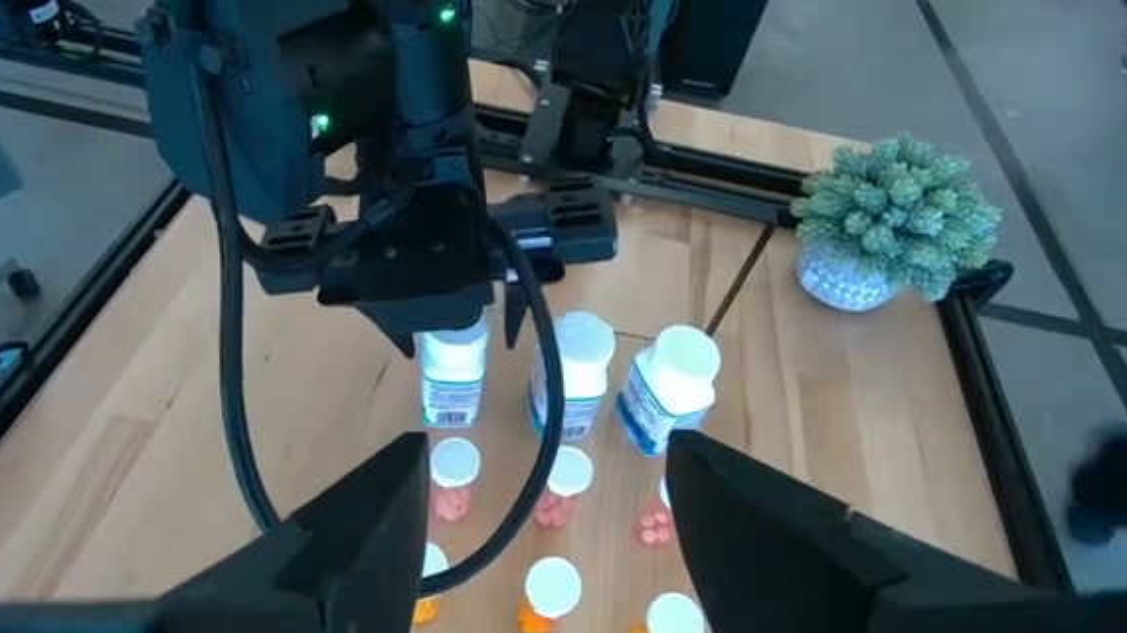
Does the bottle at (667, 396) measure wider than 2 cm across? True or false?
True.
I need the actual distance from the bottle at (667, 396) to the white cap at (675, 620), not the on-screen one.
About 12.8 cm.
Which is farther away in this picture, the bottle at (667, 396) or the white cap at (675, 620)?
The bottle.
